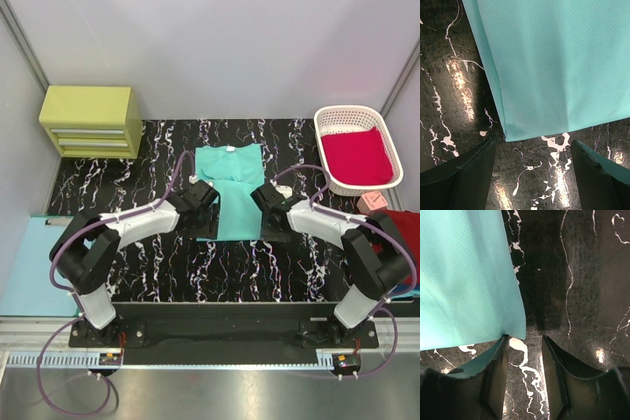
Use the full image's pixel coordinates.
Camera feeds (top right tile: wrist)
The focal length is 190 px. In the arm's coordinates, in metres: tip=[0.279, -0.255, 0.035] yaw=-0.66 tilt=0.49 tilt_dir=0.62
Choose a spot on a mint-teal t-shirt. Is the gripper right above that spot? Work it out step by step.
Mint-teal t-shirt: at (575, 64)
Going straight down, the gripper lands at: (530, 135)
Gap right in the picture ≈ 0.032 m
Gap up in the picture ≈ 0.059 m
Picture right, in the arm's axes = (cos(yaw), sin(yaw)) = (cos(-0.66), sin(-0.66)) = (0.790, -0.613)
Picture up, in the arm's axes = (-sin(yaw), cos(yaw)) = (0.613, 0.790)
Move = gap right * picture right + gap up * picture up = 0.032 * (0.790, -0.613) + 0.059 * (0.613, 0.790) = (0.061, 0.027) m
New position = tip + move = (0.279, -0.255) + (0.061, 0.027) = (0.340, -0.228) m
Length of the move = sqrt(0.061^2 + 0.027^2) = 0.067 m
Lined up (within 0.02 m)? 0.067 >= 0.02, so no
